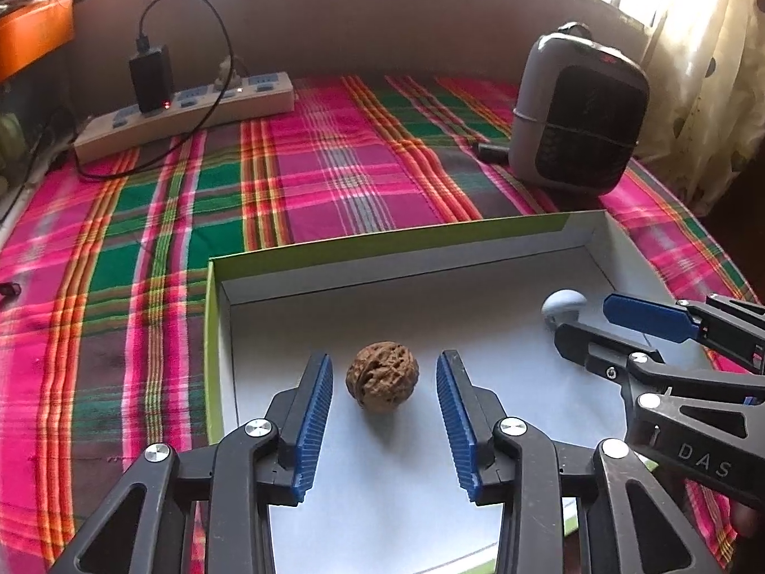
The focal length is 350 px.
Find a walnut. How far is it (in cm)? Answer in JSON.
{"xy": [382, 376], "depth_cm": 12.8}
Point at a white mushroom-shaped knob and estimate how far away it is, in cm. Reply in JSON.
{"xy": [564, 305], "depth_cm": 16.2}
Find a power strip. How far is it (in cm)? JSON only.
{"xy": [260, 96], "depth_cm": 30.0}
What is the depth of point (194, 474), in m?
0.063
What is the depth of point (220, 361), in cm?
12.7
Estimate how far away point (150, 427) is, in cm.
12.0
